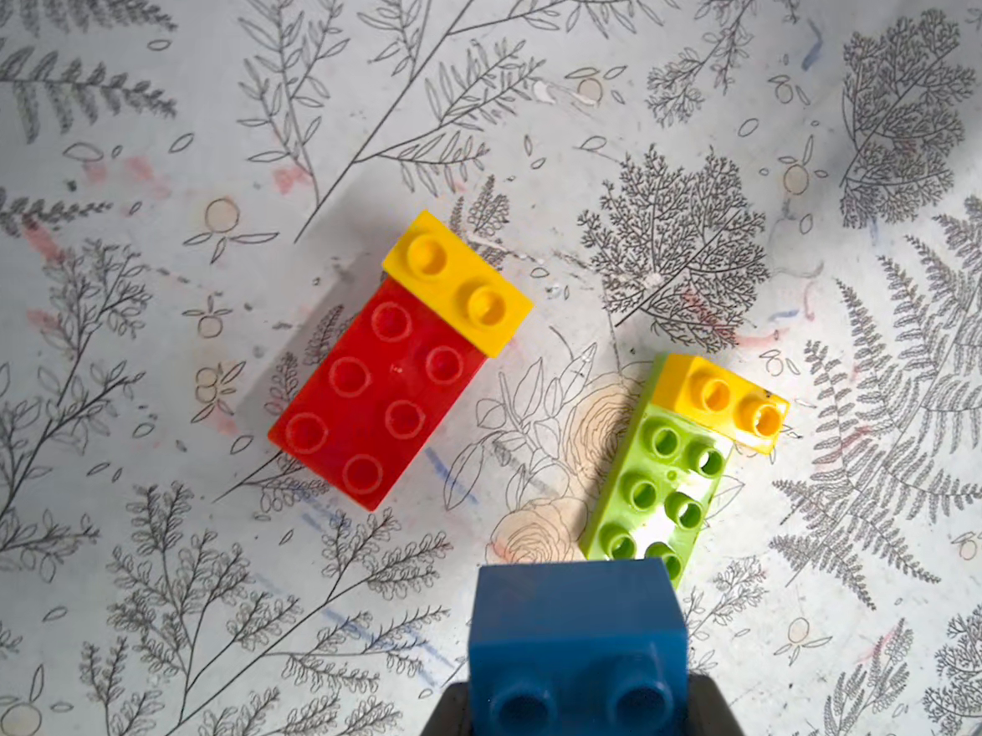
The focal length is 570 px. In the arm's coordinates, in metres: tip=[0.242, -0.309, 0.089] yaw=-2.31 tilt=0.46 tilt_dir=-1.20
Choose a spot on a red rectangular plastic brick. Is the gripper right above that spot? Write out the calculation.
Red rectangular plastic brick: at (397, 370)
Going straight down, the gripper lands at: (573, 703)
Offset right in the image ~ -0.032 m
Offset up in the image ~ 0.051 m
Image right, in the arm's axes = (cos(yaw), sin(yaw)) = (cos(-2.31), sin(-2.31)) = (-0.674, -0.739)
Image up, in the arm's axes = (-sin(yaw), cos(yaw)) = (0.739, -0.674)
Move = offset right * image right + offset up * image up = -0.032 * (-0.674, -0.739) + 0.051 * (0.739, -0.674) = (0.059, -0.011) m
New position = tip + move = (0.242, -0.309) + (0.059, -0.011) = (0.301, -0.320) m
Length of the move = sqrt(0.059**2 + (-0.011)**2) = 0.060 m
Lined up (within 0.02 m)? 0.060 >= 0.02, so no
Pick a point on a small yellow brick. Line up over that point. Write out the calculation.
Small yellow brick: at (431, 263)
Going straight down, the gripper lands at: (573, 703)
Offset right in the image ~ -0.022 m
Offset up in the image ~ 0.073 m
Image right, in the arm's axes = (cos(yaw), sin(yaw)) = (cos(-2.31), sin(-2.31)) = (-0.674, -0.739)
Image up, in the arm's axes = (-sin(yaw), cos(yaw)) = (0.739, -0.674)
Move = offset right * image right + offset up * image up = -0.022 * (-0.674, -0.739) + 0.073 * (0.739, -0.674) = (0.069, -0.033) m
New position = tip + move = (0.242, -0.309) + (0.069, -0.033) = (0.311, -0.342) m
Length of the move = sqrt(0.069**2 + (-0.033)**2) = 0.076 m
Lined up before moving (within 0.02 m)? 0.076 >= 0.02, so no
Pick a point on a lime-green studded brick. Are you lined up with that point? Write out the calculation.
Lime-green studded brick: at (671, 461)
Going straight down, the gripper lands at: (573, 703)
Offset right in the image ~ 0.047 m
Offset up in the image ~ 0.024 m
Image right, in the arm's axes = (cos(yaw), sin(yaw)) = (cos(-2.31), sin(-2.31)) = (-0.674, -0.739)
Image up, in the arm's axes = (-sin(yaw), cos(yaw)) = (0.739, -0.674)
Move = offset right * image right + offset up * image up = 0.047 * (-0.674, -0.739) + 0.024 * (0.739, -0.674) = (-0.014, -0.051) m
New position = tip + move = (0.242, -0.309) + (-0.014, -0.051) = (0.228, -0.360) m
Length of the move = sqrt((-0.014)**2 + (-0.051)**2) = 0.053 m
Lined up (within 0.02 m)? 0.053 >= 0.02, so no
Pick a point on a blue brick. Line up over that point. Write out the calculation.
Blue brick: at (575, 639)
Going straight down, the gripper lands at: (573, 703)
Offset right in the image ~ -0.002 m
Offset up in the image ~ 0.018 m
Image right, in the arm's axes = (cos(yaw), sin(yaw)) = (cos(-2.31), sin(-2.31)) = (-0.674, -0.739)
Image up, in the arm's axes = (-sin(yaw), cos(yaw)) = (0.739, -0.674)
Move = offset right * image right + offset up * image up = -0.002 * (-0.674, -0.739) + 0.018 * (0.739, -0.674) = (0.015, -0.011) m
New position = tip + move = (0.242, -0.309) + (0.015, -0.011) = (0.257, -0.320) m
Length of the move = sqrt(0.015**2 + (-0.011)**2) = 0.019 m
Lined up before moving (within 0.02 m)? 0.019 < 0.02, so yes
